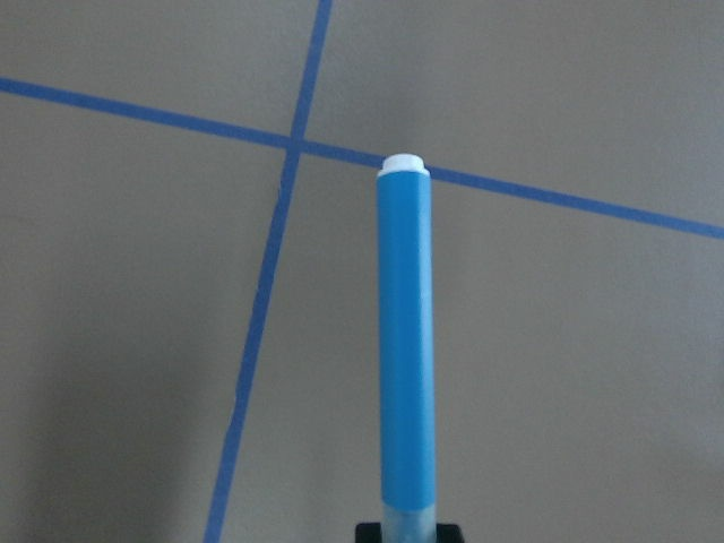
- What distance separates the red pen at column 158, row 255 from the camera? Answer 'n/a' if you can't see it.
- n/a
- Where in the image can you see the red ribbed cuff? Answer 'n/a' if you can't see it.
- n/a
